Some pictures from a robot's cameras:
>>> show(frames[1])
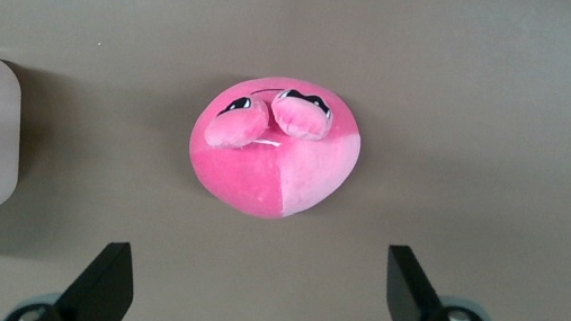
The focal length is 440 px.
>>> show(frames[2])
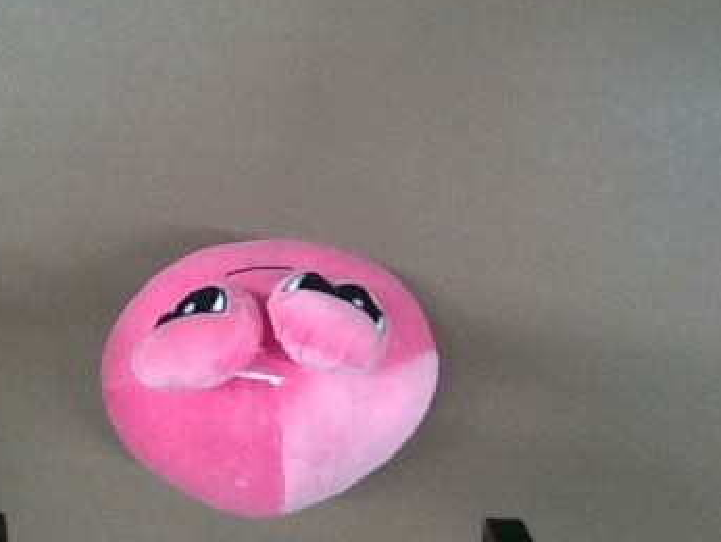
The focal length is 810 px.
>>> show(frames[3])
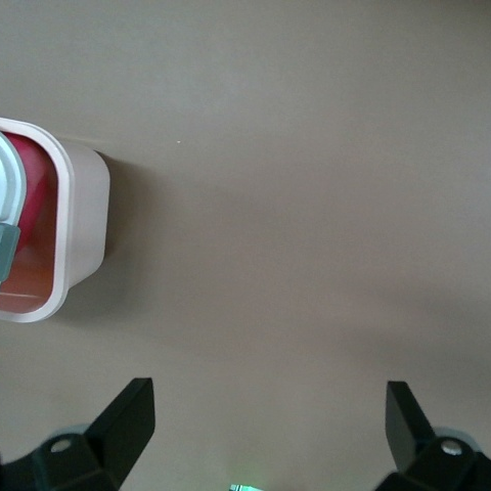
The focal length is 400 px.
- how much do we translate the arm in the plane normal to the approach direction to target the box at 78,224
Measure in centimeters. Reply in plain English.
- 25.5 cm left and 5.0 cm up in the gripper's own frame.
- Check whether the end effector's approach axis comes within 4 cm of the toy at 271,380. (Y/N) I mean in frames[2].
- Y
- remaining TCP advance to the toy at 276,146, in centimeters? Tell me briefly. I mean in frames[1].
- Approximately 24.8 cm.
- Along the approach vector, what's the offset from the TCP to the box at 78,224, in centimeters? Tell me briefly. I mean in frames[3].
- Close to 32.2 cm.
